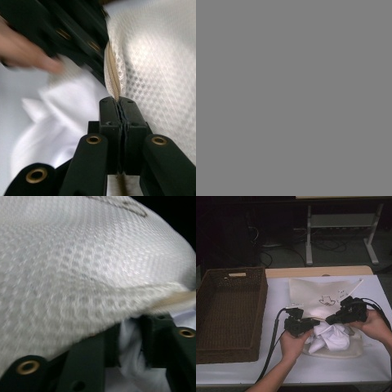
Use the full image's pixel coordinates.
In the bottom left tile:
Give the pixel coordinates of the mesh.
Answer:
(40,269)

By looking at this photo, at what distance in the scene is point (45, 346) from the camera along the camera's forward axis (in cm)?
7.5

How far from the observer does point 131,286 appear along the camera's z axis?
0.082 meters

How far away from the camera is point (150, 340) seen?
7.4cm

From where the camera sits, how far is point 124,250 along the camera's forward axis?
0.108m

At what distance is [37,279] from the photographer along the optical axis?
0.100 metres

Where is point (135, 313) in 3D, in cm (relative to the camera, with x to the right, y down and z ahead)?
(1.7, 0.9, 7.9)

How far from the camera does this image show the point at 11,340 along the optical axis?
9.3 centimetres

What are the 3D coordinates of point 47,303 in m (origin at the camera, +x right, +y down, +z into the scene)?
(-0.026, 0.005, 0.096)

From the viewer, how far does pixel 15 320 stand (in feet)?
0.312

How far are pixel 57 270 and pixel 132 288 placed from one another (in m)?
0.044

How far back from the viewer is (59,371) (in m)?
0.065

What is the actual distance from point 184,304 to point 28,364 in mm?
70

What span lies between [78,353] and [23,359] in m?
0.019

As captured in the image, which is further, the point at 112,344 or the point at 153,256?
the point at 153,256
